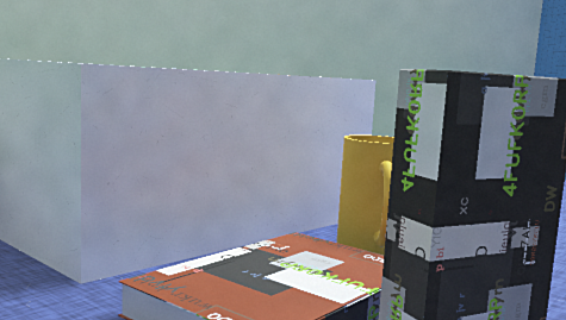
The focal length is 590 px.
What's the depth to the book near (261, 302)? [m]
0.379 metres

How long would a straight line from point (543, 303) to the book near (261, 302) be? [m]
0.174 metres

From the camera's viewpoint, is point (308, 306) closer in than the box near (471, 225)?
no

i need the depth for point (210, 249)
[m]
0.558 metres

